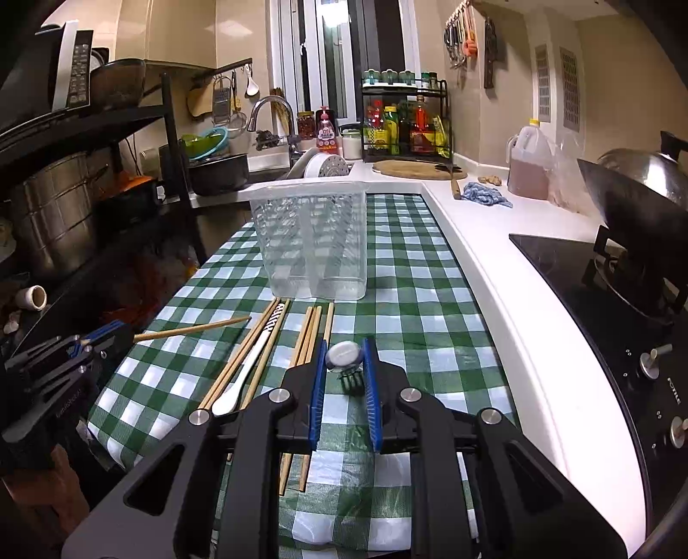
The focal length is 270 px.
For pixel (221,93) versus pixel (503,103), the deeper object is pixel (221,93).
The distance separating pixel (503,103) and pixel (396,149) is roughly 21.5 in.
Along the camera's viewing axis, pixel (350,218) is 12.1 in out.
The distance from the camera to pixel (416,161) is 38.1 in.
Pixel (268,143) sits 42.0 in from the camera.
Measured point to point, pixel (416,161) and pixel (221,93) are 43.2 in apart.
